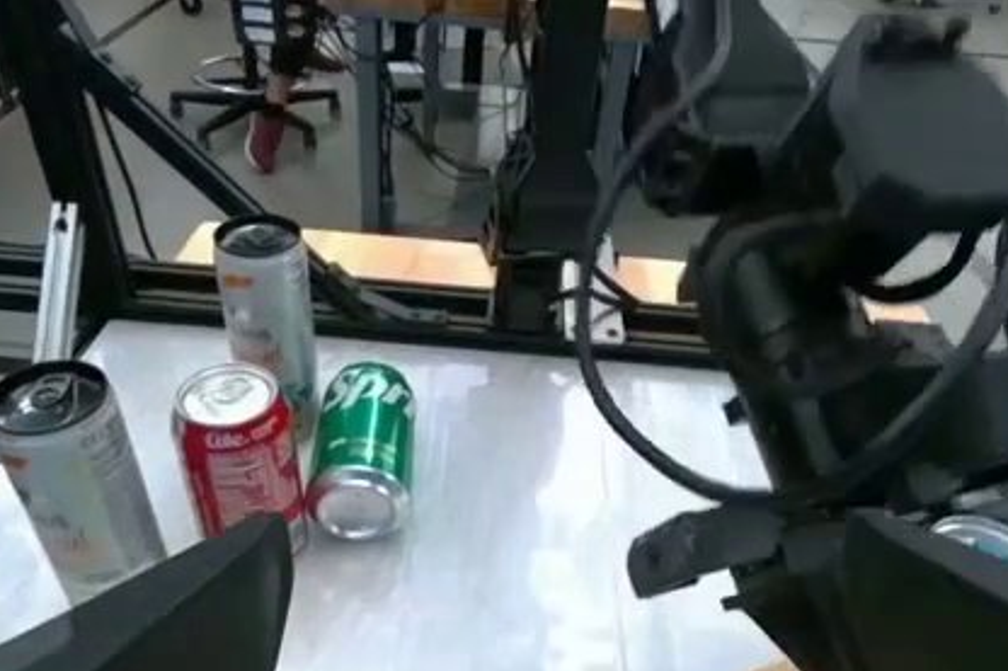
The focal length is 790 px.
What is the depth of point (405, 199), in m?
2.564
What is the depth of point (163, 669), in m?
0.075
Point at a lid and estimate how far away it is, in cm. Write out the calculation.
Pixel: (231, 393)
Edges: (178, 394), (277, 394)
Span in the image = 277 - 178 = 99 px
Physical span ≈ 5.4 cm
Distance from the camera = focal length * physical span / span in the image = 790 * 5.4 / 99 = 43.1 cm
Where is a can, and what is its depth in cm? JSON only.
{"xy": [52, 410], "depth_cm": 36.6}
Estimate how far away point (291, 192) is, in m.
2.704
